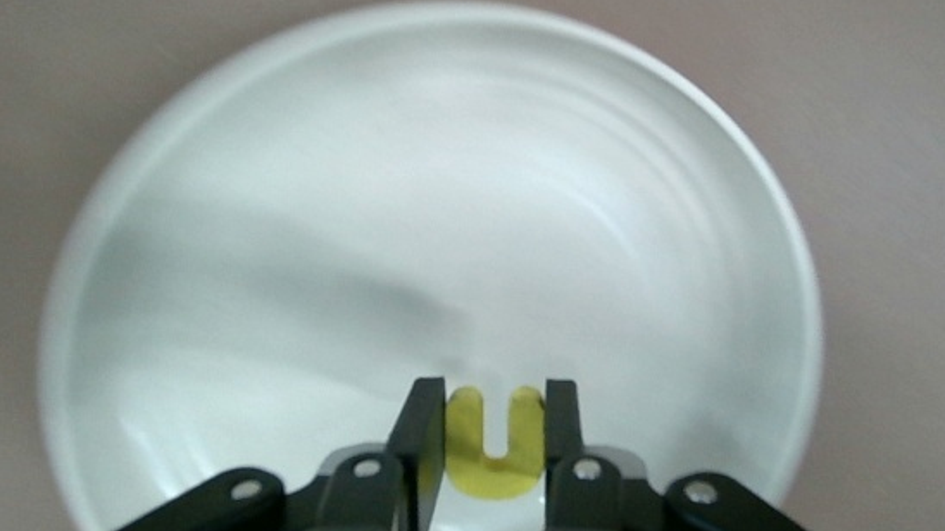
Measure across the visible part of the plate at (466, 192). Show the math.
Actual size ≈ 20.2 cm
Edges: (54, 280), (805, 240)
Apparent size = √((805 - 54)² + (280 - 240)²) = 752 px
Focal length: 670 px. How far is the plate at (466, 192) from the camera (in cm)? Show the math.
Depth = focal length · actual size / apparent size = 670 · 20.2 / 752 = 18.0 cm
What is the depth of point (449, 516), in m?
0.205
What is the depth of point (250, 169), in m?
0.170
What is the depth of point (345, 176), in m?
0.179
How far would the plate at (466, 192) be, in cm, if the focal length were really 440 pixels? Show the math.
Depth = focal length · actual size / apparent size = 440 · 20.2 / 752 = 11.8 cm
